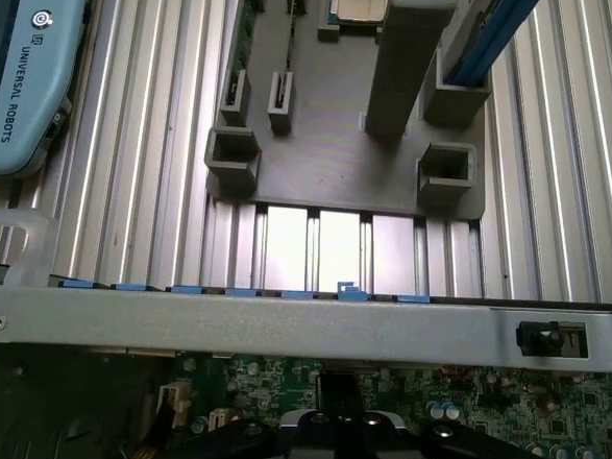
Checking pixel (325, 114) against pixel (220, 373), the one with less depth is pixel (220, 373).
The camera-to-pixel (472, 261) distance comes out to 30.1 cm.
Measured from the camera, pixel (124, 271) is 30.2 cm away.
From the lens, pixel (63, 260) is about 30.5 cm away.
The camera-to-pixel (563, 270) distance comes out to 29.4 cm.
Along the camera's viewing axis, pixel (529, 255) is 29.9 cm out.
